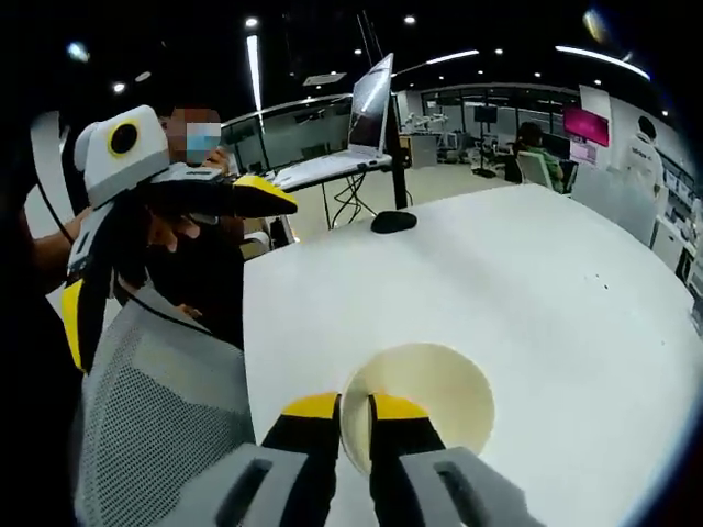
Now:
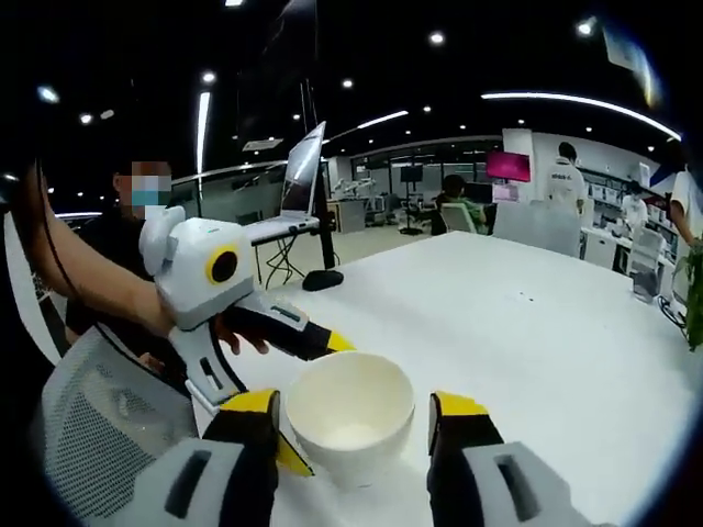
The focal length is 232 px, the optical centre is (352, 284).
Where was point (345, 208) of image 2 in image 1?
[416, 142]
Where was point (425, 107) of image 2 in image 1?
[497, 49]
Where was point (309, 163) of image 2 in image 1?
[377, 95]
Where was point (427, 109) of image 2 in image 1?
[500, 51]
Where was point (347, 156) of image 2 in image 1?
[417, 90]
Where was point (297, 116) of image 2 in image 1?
[358, 51]
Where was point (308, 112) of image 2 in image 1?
[371, 46]
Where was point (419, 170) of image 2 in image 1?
[493, 112]
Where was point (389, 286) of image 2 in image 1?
[464, 236]
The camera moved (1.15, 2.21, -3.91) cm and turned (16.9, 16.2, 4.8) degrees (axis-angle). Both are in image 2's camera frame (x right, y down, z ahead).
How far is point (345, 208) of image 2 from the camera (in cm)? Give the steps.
Match in image 1: (416, 142)
Lens distortion: too large to triangulate
Estimated depth ≈ 490.3 cm
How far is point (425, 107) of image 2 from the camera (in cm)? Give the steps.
Match in image 1: (497, 49)
Lens distortion: too large to triangulate
Estimated depth ≈ 315.9 cm
